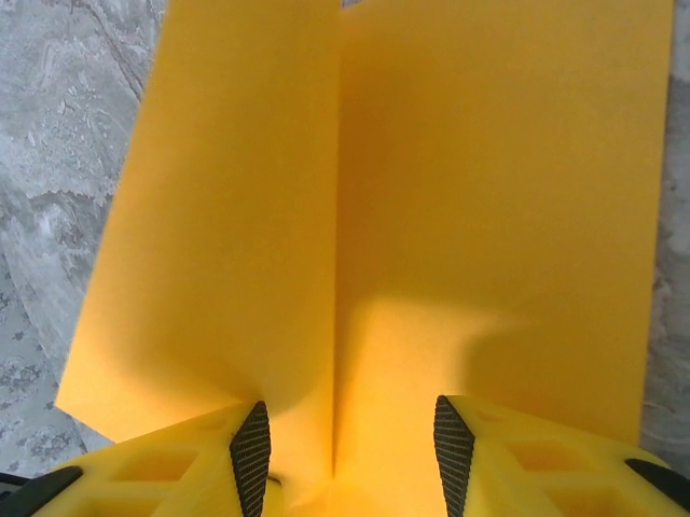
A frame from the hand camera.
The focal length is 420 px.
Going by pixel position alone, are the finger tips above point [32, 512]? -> yes
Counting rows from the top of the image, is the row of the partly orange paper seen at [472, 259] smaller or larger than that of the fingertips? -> smaller
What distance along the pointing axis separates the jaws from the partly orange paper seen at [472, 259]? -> ~0.4 inches
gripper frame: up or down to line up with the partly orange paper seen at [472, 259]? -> up
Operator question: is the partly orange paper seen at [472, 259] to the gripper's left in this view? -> no
